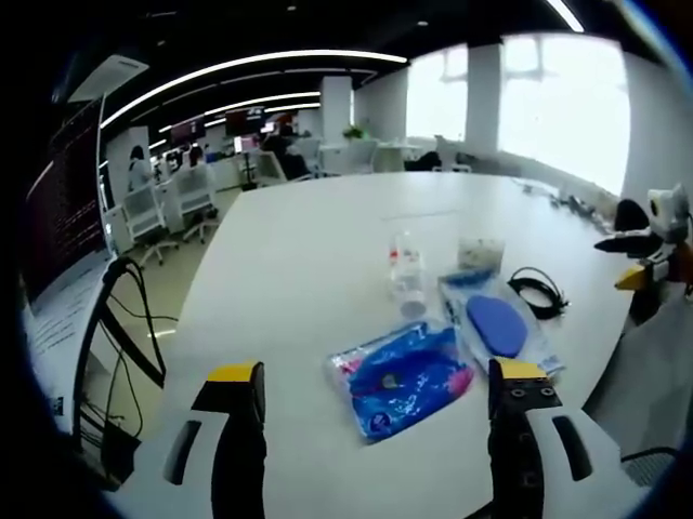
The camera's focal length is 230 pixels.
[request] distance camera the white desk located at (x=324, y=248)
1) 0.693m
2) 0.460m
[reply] 2)
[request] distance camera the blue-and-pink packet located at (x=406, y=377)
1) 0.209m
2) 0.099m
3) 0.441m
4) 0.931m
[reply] 1)
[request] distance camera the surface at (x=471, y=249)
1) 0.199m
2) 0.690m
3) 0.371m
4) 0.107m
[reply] 3)
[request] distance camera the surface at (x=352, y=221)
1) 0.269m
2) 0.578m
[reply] 2)
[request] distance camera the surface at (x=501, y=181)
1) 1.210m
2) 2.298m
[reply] 1)
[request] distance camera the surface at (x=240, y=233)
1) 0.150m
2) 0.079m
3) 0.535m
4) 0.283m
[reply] 3)
